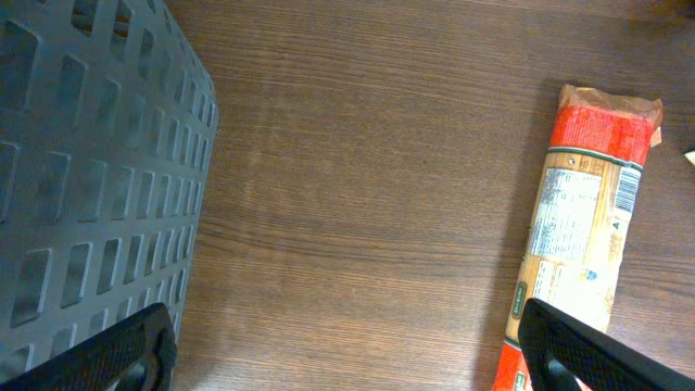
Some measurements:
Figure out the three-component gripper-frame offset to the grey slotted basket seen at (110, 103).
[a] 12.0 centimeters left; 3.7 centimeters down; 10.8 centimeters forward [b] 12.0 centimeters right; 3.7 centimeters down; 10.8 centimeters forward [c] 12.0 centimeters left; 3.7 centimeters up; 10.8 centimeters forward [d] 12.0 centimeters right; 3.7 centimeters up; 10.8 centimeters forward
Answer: [c] 12.0 centimeters left; 3.7 centimeters up; 10.8 centimeters forward
